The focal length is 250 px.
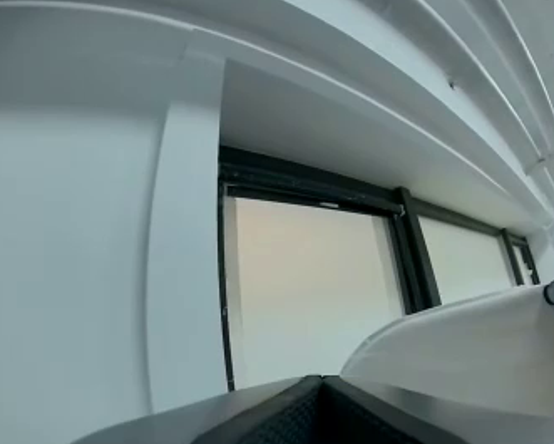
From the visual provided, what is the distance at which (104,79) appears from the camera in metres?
0.39

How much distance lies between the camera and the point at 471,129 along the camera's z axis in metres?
1.00

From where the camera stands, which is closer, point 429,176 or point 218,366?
point 218,366

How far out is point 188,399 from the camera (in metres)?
0.24

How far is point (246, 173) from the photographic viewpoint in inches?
30.22

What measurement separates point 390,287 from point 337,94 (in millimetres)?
759

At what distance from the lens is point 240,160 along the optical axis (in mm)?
795

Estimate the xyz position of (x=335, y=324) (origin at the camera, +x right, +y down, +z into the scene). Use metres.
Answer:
(0.190, 0.338, 0.775)

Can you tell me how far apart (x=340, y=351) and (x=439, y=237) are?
97.2 cm

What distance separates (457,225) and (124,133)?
1769 millimetres

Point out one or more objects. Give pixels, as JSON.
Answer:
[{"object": "cushion", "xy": [528, 357]}]

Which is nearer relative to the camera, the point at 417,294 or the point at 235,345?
the point at 235,345

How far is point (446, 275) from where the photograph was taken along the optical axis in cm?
115.2

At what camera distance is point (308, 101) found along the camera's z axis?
2.175 feet

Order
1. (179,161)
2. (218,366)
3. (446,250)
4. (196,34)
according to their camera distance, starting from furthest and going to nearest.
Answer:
1. (446,250)
2. (196,34)
3. (179,161)
4. (218,366)

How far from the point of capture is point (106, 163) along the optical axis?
33.7cm

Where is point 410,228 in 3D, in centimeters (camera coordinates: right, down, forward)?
(58.1, 1.9, 100.7)

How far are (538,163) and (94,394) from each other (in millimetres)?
2245
